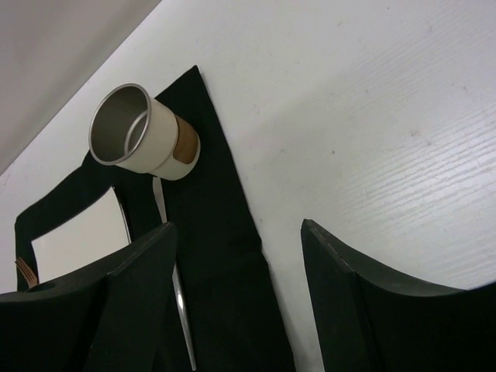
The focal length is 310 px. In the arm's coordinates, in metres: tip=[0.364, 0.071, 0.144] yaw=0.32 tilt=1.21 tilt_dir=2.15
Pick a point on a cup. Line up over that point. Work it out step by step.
Cup: at (143, 136)
Spot straight below the gripper: (324, 243)
Error right in the picture ≈ -0.114 m
Error up in the picture ≈ 0.087 m
Picture right, in the arm's axes = (cos(yaw), sin(yaw)) = (cos(0.32), sin(0.32)) = (0.949, 0.315)
Picture up, in the arm's axes = (-sin(yaw), cos(yaw)) = (-0.315, 0.949)
Move = error right · picture right + error up · picture up = -0.114 · (0.949, 0.315) + 0.087 · (-0.315, 0.949) = (-0.136, 0.047) m
Goal = tip + move = (0.364, 0.071) + (-0.136, 0.047) = (0.228, 0.118) m
Distance to move = √((-0.136)² + 0.047²) = 0.144 m
Lined up to begin with (within 0.02 m)? 0.144 ≥ 0.02, so no
